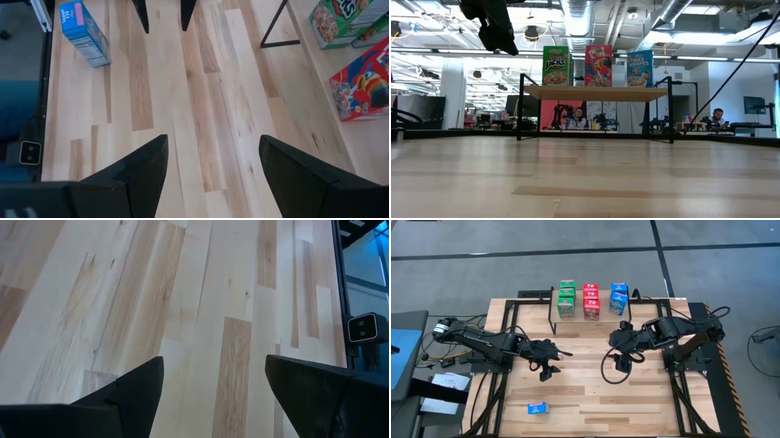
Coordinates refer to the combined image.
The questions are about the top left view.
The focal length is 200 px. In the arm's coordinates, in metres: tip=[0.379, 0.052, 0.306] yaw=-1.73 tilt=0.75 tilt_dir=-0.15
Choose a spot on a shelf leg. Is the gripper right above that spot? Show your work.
Shelf leg: at (269, 31)
Spot straight below the gripper: (205, 177)
Error right in the picture ~ 0.149 m
Error up in the picture ~ 0.316 m
Picture right, in the arm's axes = (cos(yaw), sin(yaw)) = (cos(-1.73), sin(-1.73)) = (-0.159, -0.987)
Picture up, in the arm's axes = (-sin(yaw), cos(yaw)) = (0.987, -0.159)
Move = error right * picture right + error up * picture up = 0.149 * (-0.159, -0.987) + 0.316 * (0.987, -0.159) = (0.288, -0.197) m
Goal = tip + move = (0.379, 0.052) + (0.288, -0.197) = (0.667, -0.145) m
Length of the move = sqrt(0.288**2 + (-0.197)**2) = 0.349 m
Lined up (within 0.02 m)? 0.349 >= 0.02, so no
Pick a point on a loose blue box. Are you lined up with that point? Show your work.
Loose blue box: at (85, 33)
Spot straight below the gripper: (205, 177)
Error right in the picture ~ -0.229 m
Error up in the picture ~ 0.254 m
Picture right, in the arm's axes = (cos(yaw), sin(yaw)) = (cos(-1.73), sin(-1.73)) = (-0.159, -0.987)
Picture up, in the arm's axes = (-sin(yaw), cos(yaw)) = (0.987, -0.159)
Move = error right * picture right + error up * picture up = -0.229 * (-0.159, -0.987) + 0.254 * (0.987, -0.159) = (0.287, 0.186) m
Goal = tip + move = (0.379, 0.052) + (0.287, 0.186) = (0.666, 0.238) m
Length of the move = sqrt(0.287**2 + 0.186**2) = 0.342 m
Lined up (within 0.02 m)? 0.342 >= 0.02, so no
